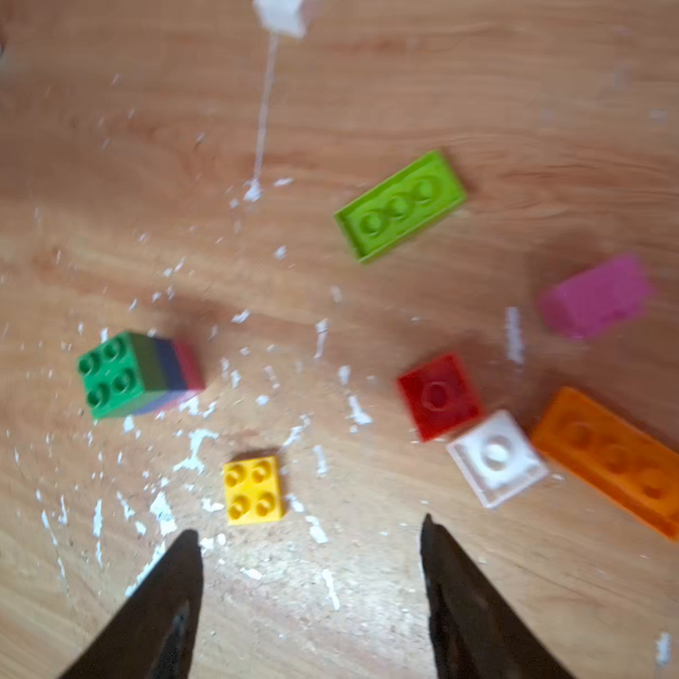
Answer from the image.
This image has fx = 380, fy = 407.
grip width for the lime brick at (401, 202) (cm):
3.4
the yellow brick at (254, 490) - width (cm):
3.4
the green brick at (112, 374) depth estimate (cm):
18.8
